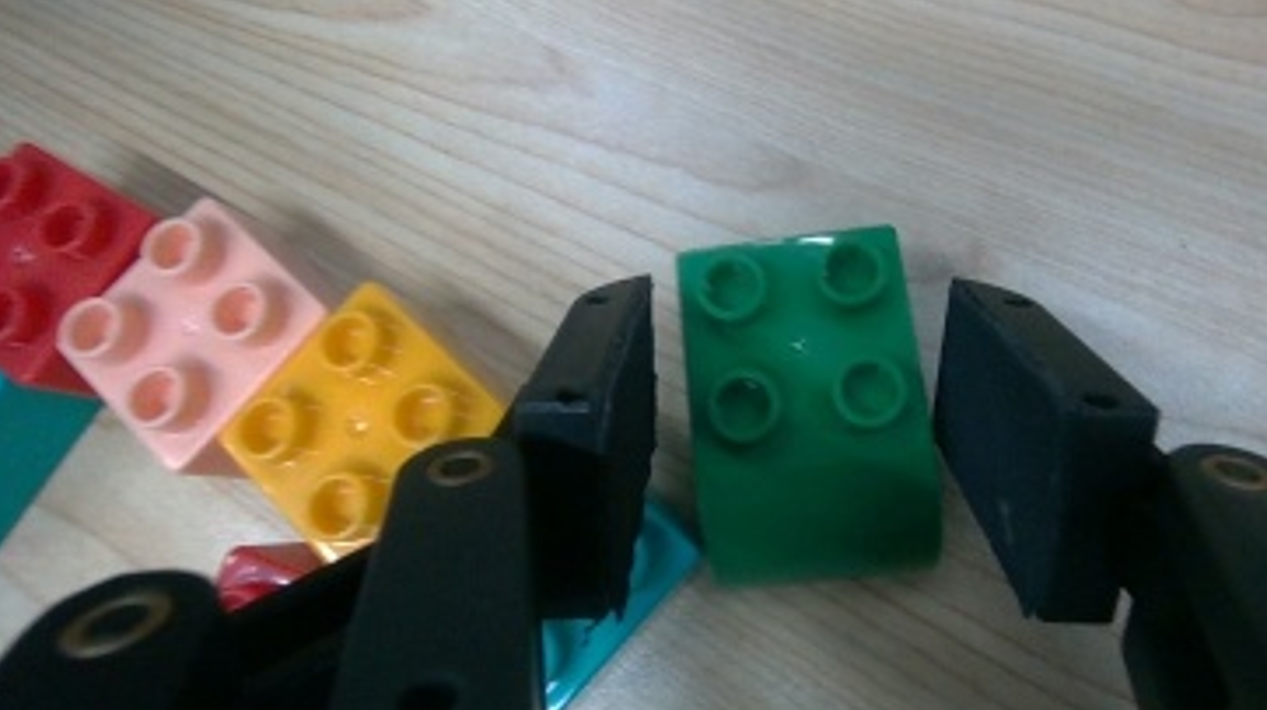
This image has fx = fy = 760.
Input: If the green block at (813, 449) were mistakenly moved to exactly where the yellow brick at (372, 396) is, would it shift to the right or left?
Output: left
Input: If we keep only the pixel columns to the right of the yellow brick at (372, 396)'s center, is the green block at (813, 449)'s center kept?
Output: yes
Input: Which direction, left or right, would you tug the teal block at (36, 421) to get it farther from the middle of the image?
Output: left
